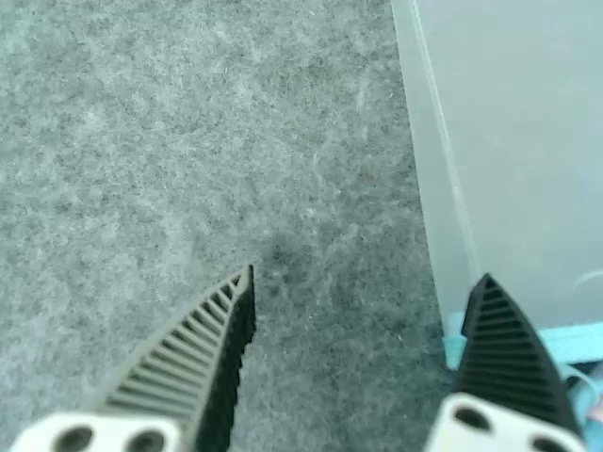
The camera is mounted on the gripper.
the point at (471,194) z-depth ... 6.3 in
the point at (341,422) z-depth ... 6.1 in
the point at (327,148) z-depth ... 6.8 in
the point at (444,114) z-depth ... 6.5 in
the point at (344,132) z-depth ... 6.9 in
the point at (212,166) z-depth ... 6.9 in
